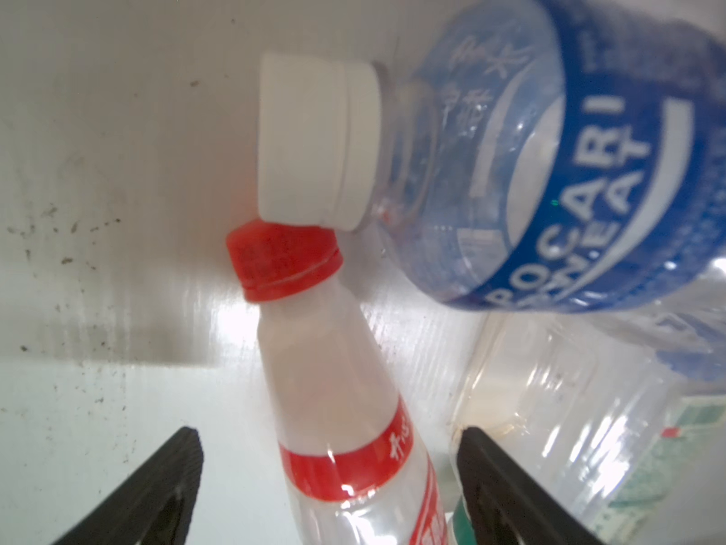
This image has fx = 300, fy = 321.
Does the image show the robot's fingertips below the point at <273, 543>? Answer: no
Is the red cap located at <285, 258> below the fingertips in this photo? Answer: no
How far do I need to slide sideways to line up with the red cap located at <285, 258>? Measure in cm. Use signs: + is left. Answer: 1.1
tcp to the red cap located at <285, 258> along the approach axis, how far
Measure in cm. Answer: 0.6
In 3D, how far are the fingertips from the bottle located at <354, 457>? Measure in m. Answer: 0.013
